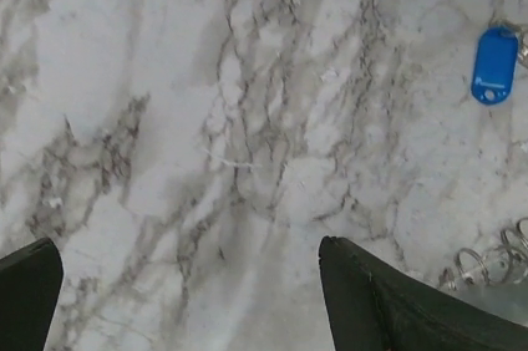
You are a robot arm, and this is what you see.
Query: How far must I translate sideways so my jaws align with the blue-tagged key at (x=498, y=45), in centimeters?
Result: Right by 18.0 cm.
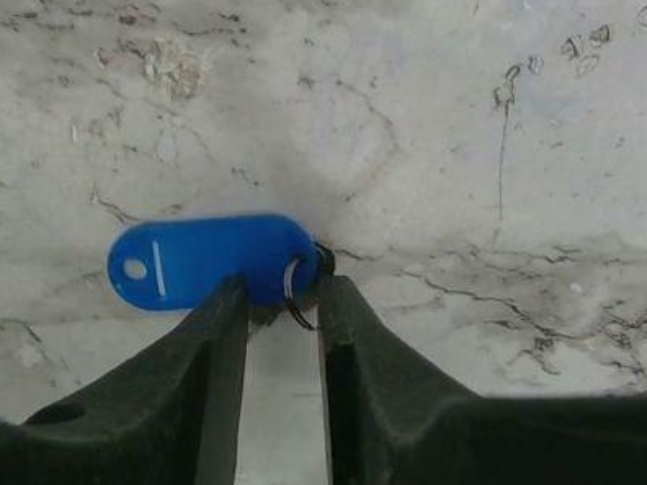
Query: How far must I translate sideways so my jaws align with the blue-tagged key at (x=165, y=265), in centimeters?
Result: Left by 2.7 cm.
